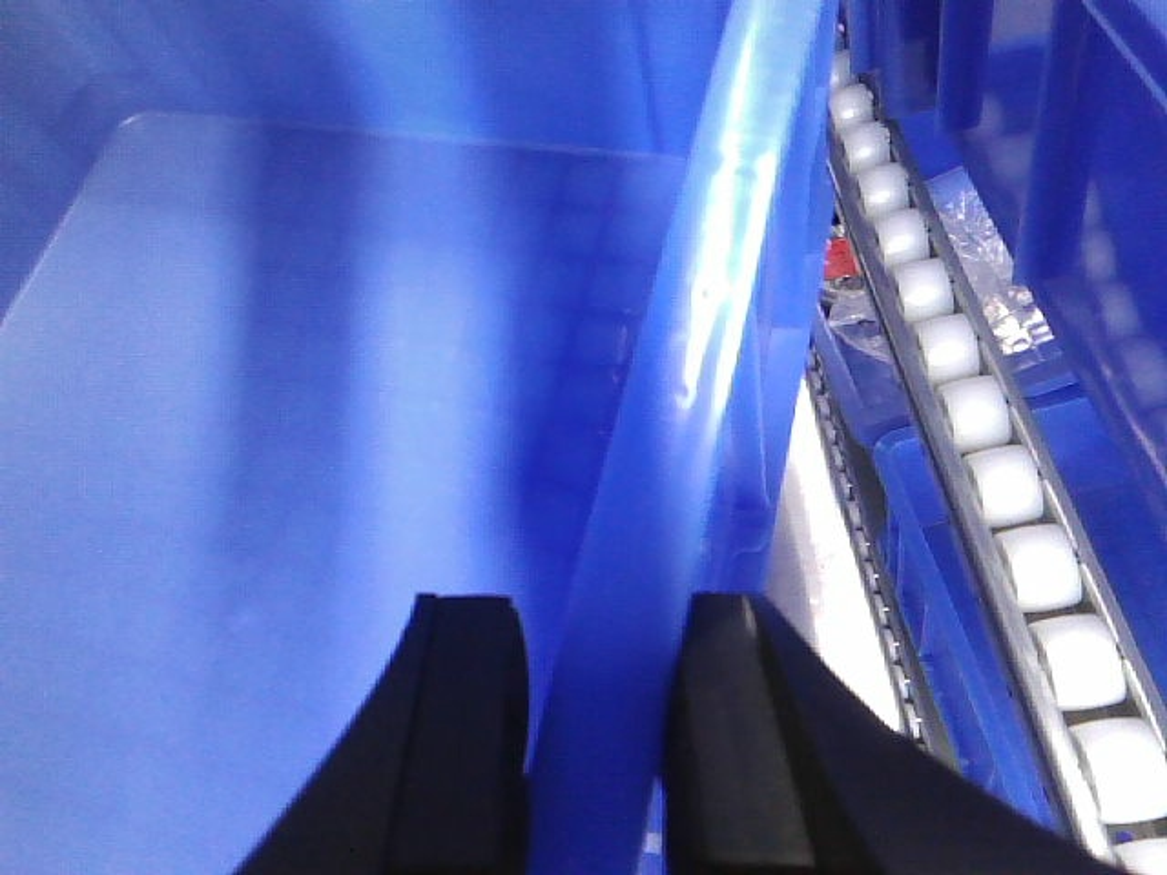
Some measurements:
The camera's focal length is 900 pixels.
Camera distance of the white roller track near [985, 440]? Give it in inches. Just the number.
=> 14.7
What is the real-world size of the white roller track near [985, 440] at its longest? Give it in inches. Just the number.
=> 1.3
